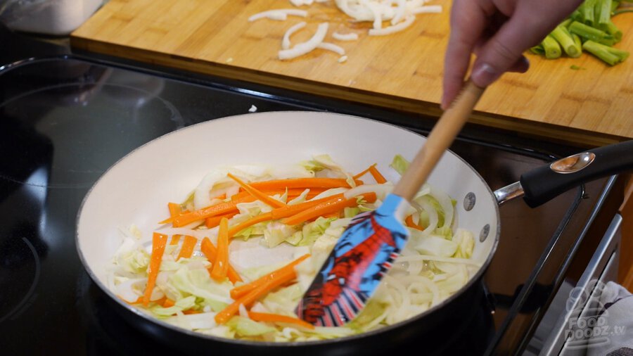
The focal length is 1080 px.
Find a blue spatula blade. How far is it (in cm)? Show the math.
Pixel: (356, 266)
Opposite edges: (312, 323), (404, 200)
Size in pixels = √((404 − 312)² + (323 − 200)²) = 154 px
Real size ≈ 9.3 cm
Depth = focal length × real size ÷ size in pixels = 1080 × 9.3 ÷ 154 = 65.2 cm
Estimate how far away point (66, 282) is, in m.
0.738
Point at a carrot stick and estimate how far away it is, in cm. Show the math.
Pixel: (279, 214)
Opposite edges: (228, 231), (342, 194)
Size in pixels = √((342 − 228)² + (231 − 194)²) = 120 px
Real size ≈ 8.4 cm
Depth = focal length × real size ÷ size in pixels = 1080 × 8.4 ÷ 120 = 75.6 cm
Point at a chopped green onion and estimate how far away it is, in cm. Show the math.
Pixel: (605, 52)
Opposite edges: (582, 44), (626, 58)
Size in pixels = √((626 − 582)² + (58 − 44)²) = 46 px
Real size ≈ 4.1 cm
Depth = focal length × real size ÷ size in pixels = 1080 × 4.1 ÷ 46 = 96.3 cm
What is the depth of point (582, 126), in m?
0.873
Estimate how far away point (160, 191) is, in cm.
80.4
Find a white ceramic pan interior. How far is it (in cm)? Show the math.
Pixel: (256, 143)
Opposite edges: (87, 196), (463, 161)
Size in pixels = √((463 − 87)² + (196 − 161)²) = 378 px
Real size ≈ 28.3 cm
Depth = focal length × real size ÷ size in pixels = 1080 × 28.3 ÷ 378 = 80.9 cm
